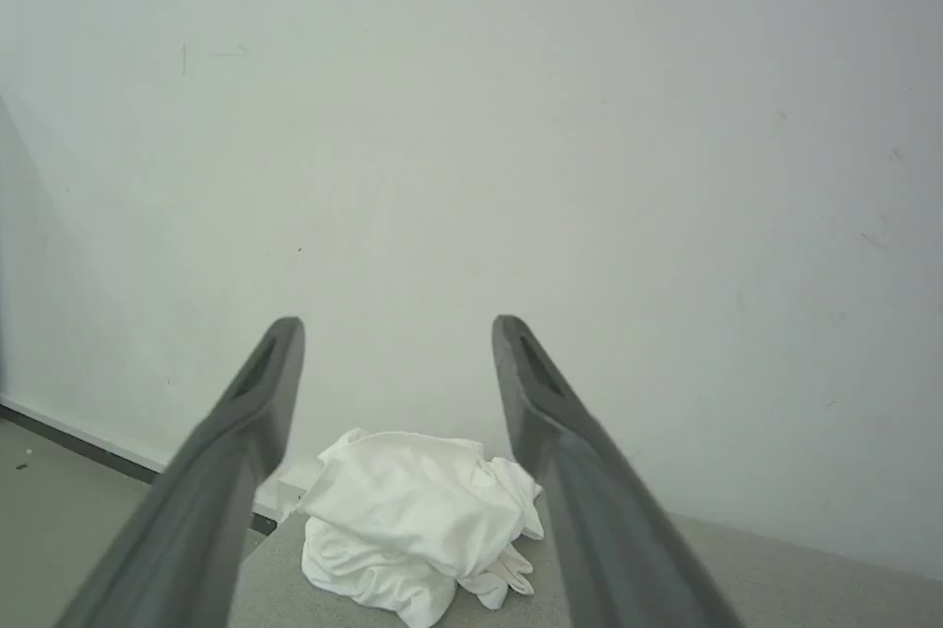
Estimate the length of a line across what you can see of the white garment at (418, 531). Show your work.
Actual span ~ 15.3 cm
Endpoints: (310, 517), (511, 543)
Span in pixels = sqrt((511 - 310)**2 + (543 - 517)**2) = 203 px
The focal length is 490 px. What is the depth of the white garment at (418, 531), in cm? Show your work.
Distance from the camera = focal length * actual span / span in pixels = 490 * 15.3 / 203 = 36.9 cm
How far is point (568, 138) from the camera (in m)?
0.623
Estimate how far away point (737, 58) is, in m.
0.534
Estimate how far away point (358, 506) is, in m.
0.363
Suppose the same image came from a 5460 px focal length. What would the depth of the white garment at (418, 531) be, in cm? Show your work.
Distance from the camera = focal length * actual span / span in pixels = 5460 * 15.3 / 203 = 411.5 cm
